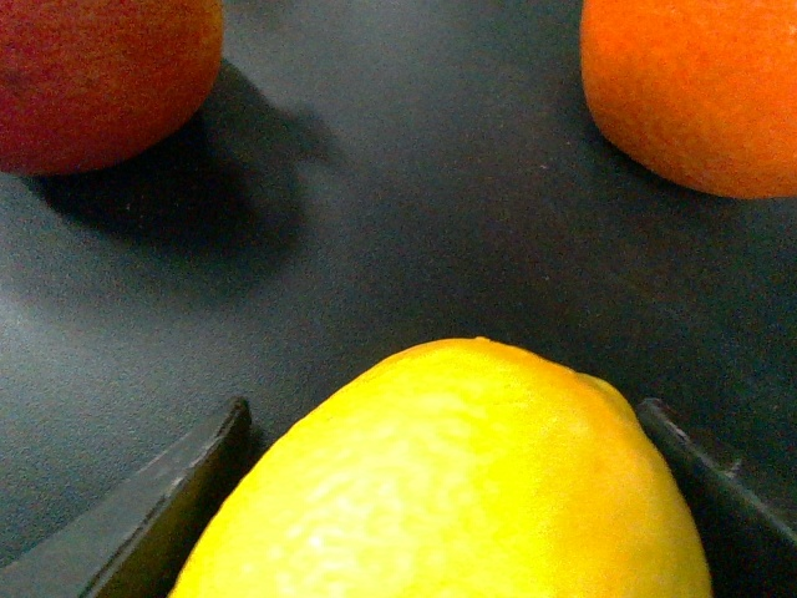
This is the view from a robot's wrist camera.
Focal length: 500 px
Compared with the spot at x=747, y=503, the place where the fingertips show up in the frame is higher.
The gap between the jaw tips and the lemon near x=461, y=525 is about 0.045 m.
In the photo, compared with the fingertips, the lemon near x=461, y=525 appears lower.
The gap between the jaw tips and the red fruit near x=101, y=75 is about 0.087 m.
